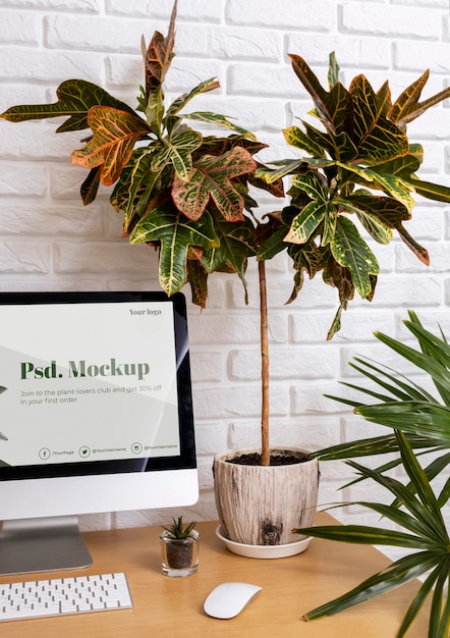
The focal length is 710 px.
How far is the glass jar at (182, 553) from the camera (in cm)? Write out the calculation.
Endpoints: (192, 529), (192, 574)
Actual span ≈ 7.4 cm
Apparent span = 574 - 529 = 45 px
Depth = focal length · actual span / apparent span = 710 · 7.4 / 45 = 116.8 cm
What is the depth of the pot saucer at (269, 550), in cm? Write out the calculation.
Endpoints: (216, 535), (308, 547)
Actual span ≈ 16.5 cm
Apparent span = √((308 - 216)² + (547 - 535)²) = 93 px
Depth = focal length · actual span / apparent span = 710 · 16.5 / 93 = 126.0 cm
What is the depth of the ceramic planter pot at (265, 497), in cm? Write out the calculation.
Endpoints: (214, 492), (318, 492)
Actual span ≈ 18.4 cm
Apparent span = 318 - 214 = 104 px
Depth = focal length · actual span / apparent span = 710 · 18.4 / 104 = 125.6 cm
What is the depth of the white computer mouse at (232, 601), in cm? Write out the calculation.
Endpoints: (204, 611), (261, 588)
Actual span ≈ 9.1 cm
Apparent span = √((261 - 204)² + (611 - 588)²) = 61 px
Depth = focal length · actual span / apparent span = 710 · 9.1 / 61 = 105.9 cm
